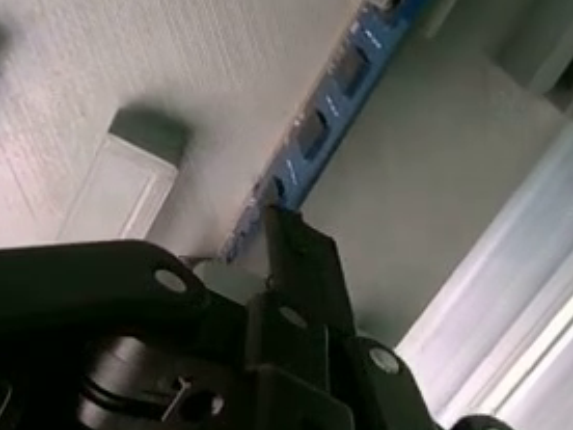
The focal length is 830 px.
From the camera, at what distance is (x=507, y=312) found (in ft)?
0.72

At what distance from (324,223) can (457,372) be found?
0.06 metres

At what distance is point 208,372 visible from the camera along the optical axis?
0.377 feet

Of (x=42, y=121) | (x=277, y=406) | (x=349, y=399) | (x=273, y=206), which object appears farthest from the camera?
(x=42, y=121)

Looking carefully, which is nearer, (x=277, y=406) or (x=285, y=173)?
(x=277, y=406)

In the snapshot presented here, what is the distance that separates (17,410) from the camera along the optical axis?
10.2cm

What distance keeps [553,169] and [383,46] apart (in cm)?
6.6

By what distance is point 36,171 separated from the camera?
191 mm

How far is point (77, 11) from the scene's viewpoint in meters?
0.18

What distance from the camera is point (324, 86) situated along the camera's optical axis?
17.2 cm

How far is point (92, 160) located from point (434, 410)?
11.7cm

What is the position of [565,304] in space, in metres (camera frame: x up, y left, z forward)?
(-0.024, -0.073, 0.219)

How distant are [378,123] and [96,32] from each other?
65 millimetres

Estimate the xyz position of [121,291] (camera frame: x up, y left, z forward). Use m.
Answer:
(-0.010, 0.022, 0.107)

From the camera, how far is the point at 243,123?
189 mm

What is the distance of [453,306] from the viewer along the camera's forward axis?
0.22 metres

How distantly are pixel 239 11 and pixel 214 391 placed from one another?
94 mm

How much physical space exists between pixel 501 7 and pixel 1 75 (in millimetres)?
108

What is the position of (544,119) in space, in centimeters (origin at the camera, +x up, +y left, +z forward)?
(2.1, -5.8, 19.3)

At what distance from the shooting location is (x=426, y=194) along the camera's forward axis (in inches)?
7.83

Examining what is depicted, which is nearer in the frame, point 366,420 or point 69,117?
point 366,420

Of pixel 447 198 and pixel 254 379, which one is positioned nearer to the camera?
pixel 254 379

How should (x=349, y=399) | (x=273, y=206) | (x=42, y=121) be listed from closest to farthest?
(x=349, y=399), (x=273, y=206), (x=42, y=121)
